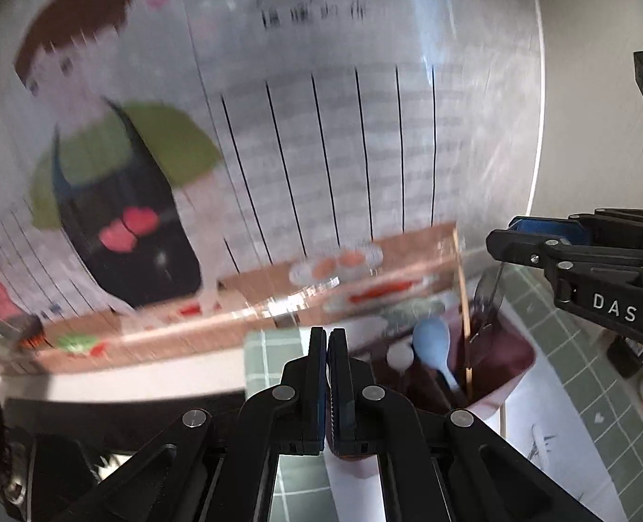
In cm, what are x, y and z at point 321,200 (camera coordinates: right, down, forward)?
(0.0, -6.2, 29.1)

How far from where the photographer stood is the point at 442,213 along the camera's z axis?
0.329m

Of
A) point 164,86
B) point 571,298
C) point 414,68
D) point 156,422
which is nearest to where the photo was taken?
point 571,298

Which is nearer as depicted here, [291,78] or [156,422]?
[291,78]

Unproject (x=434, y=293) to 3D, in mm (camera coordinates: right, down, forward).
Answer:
(163, 47, 390)

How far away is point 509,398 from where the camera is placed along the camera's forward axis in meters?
0.250

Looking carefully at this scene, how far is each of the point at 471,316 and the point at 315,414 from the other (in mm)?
222

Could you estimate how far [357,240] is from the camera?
329 mm

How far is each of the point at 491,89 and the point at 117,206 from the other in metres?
0.430

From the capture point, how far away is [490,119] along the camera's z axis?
26.2 cm

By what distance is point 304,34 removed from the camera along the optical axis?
18.9 centimetres

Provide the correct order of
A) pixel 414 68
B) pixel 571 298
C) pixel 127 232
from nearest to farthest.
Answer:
pixel 571 298, pixel 414 68, pixel 127 232

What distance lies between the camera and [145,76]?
0.586ft

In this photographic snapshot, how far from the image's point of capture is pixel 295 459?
9.65 inches

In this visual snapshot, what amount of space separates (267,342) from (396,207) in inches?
9.05

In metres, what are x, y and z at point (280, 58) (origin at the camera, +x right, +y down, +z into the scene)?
(-0.036, -0.174, 0.200)

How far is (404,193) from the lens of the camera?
304 mm

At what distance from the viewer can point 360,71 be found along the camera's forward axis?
21.8cm

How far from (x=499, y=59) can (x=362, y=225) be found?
26.5 cm

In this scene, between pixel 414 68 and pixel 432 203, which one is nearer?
pixel 414 68

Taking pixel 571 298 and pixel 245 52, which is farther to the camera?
pixel 245 52

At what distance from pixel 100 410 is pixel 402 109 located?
22.68 inches

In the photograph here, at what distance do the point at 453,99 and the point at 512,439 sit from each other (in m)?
0.371
